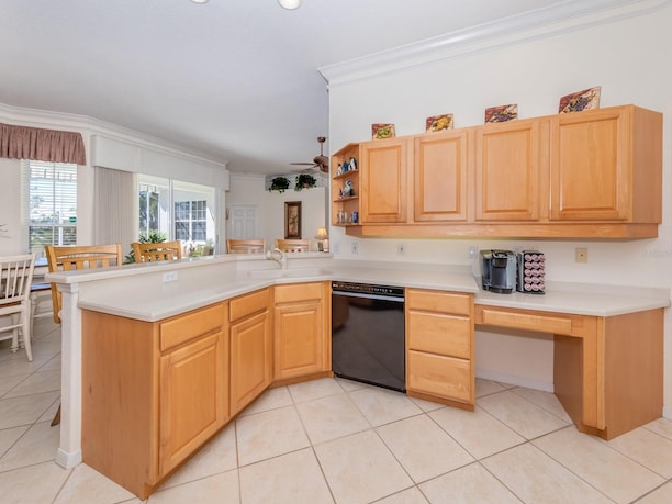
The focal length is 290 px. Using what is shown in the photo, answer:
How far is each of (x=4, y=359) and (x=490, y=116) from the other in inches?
192

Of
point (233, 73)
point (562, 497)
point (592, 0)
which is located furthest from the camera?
point (233, 73)

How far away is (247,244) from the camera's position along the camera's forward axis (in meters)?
3.87

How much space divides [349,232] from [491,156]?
4.46ft

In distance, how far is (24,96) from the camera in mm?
3576

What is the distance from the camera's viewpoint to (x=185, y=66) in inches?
116

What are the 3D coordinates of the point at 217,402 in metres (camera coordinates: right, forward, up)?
(-0.69, 1.70, -0.88)

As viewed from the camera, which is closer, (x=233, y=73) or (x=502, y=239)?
(x=502, y=239)

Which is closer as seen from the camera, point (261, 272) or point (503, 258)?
point (503, 258)

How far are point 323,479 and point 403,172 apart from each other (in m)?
2.14

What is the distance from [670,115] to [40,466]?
14.0ft

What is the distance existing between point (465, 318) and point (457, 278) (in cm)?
41

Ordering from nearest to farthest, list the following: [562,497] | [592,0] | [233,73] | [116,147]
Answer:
[562,497], [592,0], [233,73], [116,147]

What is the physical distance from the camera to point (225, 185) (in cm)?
688

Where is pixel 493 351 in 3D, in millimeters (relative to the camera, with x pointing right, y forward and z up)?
(1348, 2538, -858)

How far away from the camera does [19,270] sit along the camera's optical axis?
110 inches

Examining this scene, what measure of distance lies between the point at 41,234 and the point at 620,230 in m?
6.45

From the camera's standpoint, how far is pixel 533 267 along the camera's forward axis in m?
2.14

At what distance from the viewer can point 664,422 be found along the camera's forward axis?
1942 mm

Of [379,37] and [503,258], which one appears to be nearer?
[503,258]

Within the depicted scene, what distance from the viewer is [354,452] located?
1.67 meters

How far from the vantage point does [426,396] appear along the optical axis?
7.21 feet

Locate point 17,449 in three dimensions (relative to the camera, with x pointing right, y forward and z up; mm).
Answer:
(-1810, 1644, -1122)
